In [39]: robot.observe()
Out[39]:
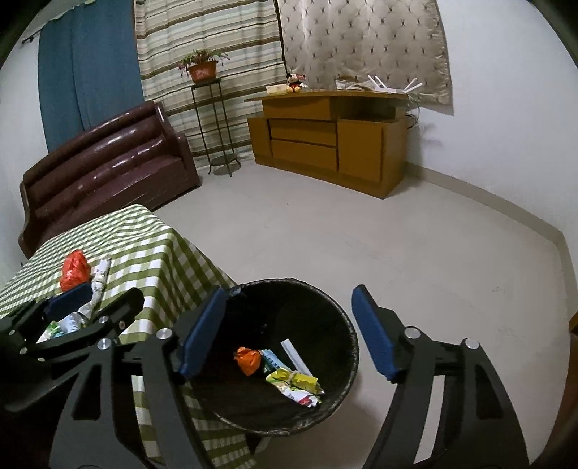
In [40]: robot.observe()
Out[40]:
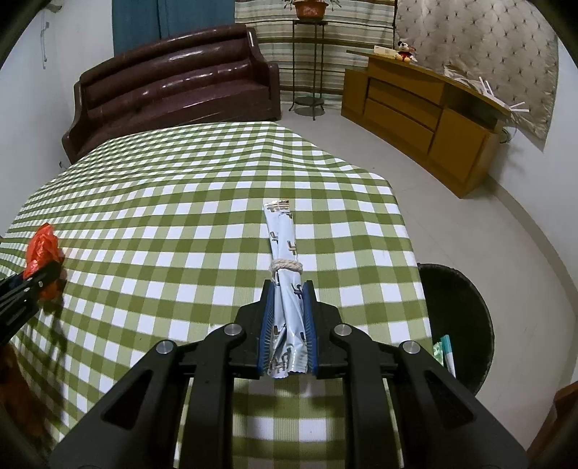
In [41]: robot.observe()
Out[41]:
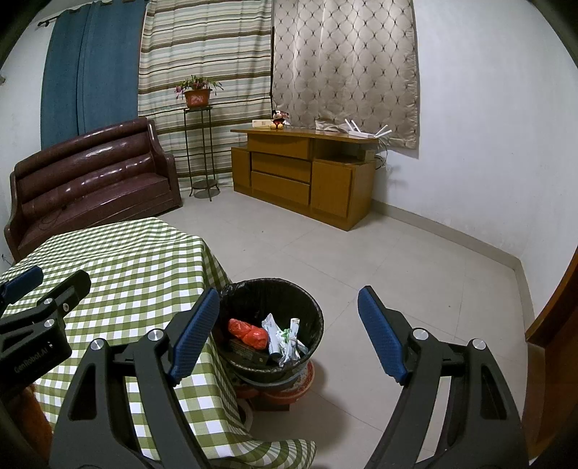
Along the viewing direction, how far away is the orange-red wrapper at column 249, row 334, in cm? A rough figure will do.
41cm
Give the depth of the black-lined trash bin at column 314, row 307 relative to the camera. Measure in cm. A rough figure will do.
44cm
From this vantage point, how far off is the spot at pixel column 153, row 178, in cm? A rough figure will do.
179cm
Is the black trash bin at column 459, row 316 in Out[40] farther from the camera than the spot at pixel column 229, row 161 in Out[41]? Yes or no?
No
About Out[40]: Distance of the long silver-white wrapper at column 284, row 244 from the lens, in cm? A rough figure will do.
13cm
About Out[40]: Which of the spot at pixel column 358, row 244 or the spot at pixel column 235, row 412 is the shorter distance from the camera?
The spot at pixel column 235, row 412
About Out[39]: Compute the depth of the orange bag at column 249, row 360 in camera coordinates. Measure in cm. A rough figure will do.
30cm
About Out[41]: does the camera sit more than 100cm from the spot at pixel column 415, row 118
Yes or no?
Yes
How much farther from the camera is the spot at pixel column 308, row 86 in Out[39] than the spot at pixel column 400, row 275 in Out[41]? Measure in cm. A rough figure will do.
46cm
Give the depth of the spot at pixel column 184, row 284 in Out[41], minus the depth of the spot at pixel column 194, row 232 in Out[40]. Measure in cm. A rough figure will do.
13cm
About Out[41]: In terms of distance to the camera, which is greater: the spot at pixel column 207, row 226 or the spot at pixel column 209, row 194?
The spot at pixel column 209, row 194
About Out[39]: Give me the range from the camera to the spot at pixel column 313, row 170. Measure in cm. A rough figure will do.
165cm
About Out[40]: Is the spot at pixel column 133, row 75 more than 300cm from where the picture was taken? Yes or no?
No
